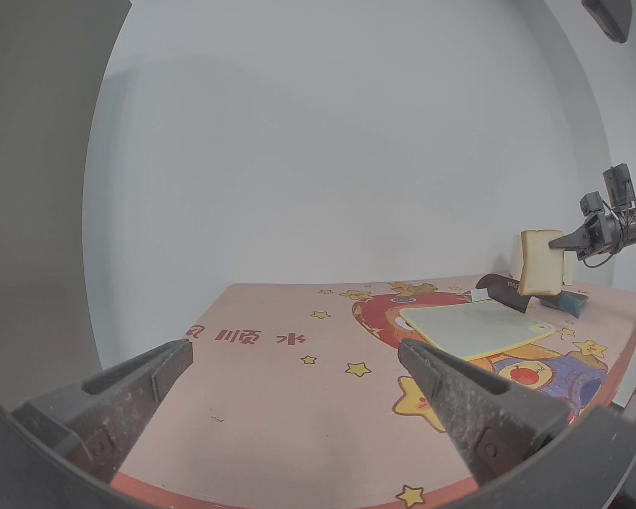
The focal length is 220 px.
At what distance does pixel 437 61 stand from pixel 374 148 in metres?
0.555

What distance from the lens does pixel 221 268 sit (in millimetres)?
616

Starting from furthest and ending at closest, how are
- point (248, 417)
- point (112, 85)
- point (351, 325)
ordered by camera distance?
1. point (112, 85)
2. point (351, 325)
3. point (248, 417)

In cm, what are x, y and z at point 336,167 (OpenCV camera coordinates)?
(6.0, -26.1, 64.1)

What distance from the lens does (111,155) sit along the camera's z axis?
0.504m

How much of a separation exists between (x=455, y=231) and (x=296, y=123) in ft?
2.153

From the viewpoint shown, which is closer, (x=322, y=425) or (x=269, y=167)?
(x=322, y=425)

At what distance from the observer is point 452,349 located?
0.939 ft

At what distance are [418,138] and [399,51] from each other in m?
0.382

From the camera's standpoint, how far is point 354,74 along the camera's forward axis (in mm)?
614

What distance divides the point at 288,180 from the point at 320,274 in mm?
296

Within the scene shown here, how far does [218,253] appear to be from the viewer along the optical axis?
0.610 metres

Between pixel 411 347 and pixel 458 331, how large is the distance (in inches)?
12.71

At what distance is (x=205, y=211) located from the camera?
59.0 cm

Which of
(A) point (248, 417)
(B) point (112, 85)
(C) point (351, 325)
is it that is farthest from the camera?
(B) point (112, 85)

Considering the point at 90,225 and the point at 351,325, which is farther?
the point at 90,225

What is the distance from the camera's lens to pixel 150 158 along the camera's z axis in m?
0.536

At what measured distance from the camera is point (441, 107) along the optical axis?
67.7 centimetres

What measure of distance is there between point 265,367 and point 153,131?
0.763 m

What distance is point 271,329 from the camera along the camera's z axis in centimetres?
35.6

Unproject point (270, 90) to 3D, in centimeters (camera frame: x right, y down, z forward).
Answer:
(-13.7, -52.4, 57.8)

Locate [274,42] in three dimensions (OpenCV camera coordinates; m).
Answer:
(-0.128, -0.739, 0.555)

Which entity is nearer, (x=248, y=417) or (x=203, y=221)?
(x=248, y=417)
